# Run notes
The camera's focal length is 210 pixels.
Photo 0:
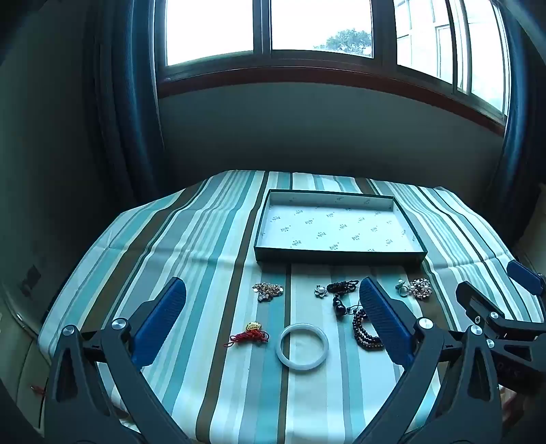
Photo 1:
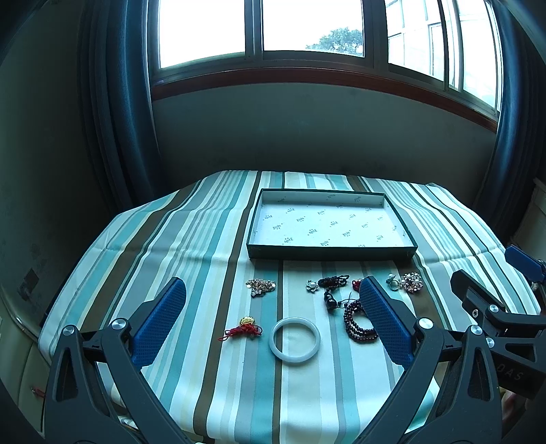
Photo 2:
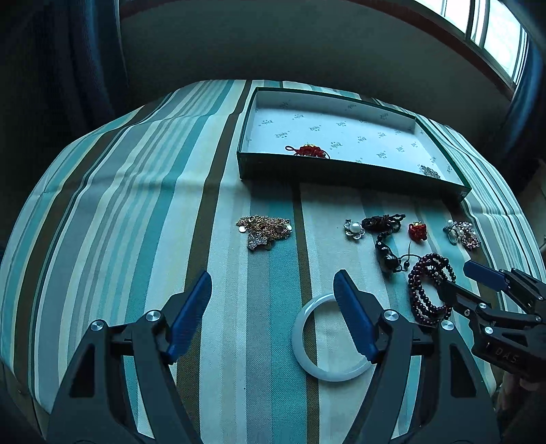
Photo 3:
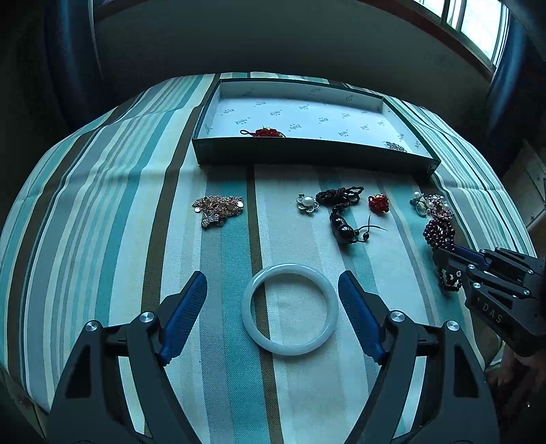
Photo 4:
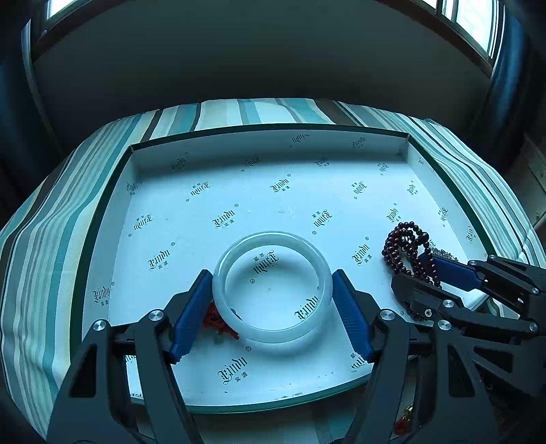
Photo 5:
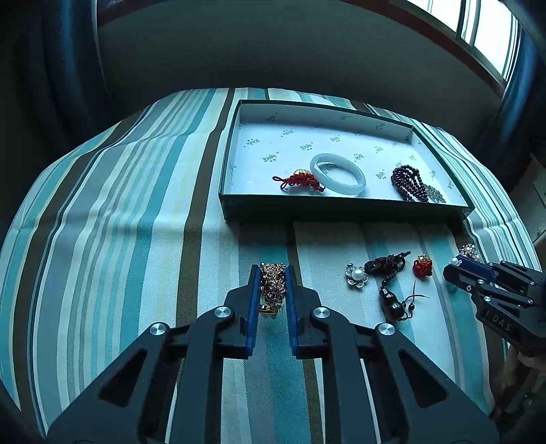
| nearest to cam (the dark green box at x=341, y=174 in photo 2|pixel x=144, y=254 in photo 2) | pixel x=144, y=254 in photo 2 |
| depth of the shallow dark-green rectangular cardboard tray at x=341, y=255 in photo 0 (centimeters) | 34 |
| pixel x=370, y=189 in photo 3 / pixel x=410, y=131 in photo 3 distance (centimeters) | 19 |
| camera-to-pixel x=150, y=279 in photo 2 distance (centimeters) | 15 |
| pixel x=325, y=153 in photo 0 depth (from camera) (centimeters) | 88 |
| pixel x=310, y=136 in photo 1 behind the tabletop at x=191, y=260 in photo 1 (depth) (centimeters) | 48 |
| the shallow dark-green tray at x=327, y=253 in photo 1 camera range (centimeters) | 36 |
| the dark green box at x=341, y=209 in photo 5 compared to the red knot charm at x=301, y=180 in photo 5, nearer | dark green box |
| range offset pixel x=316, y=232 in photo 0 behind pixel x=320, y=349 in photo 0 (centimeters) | 20 |
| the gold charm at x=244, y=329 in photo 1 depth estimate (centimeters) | 26 |
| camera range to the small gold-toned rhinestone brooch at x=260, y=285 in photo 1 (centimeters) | 32 |
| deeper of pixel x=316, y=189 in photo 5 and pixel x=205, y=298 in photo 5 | pixel x=316, y=189 in photo 5 |
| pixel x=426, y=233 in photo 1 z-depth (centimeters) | 42 |
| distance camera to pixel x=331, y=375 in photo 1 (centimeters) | 20 |
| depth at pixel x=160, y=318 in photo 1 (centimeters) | 8 |
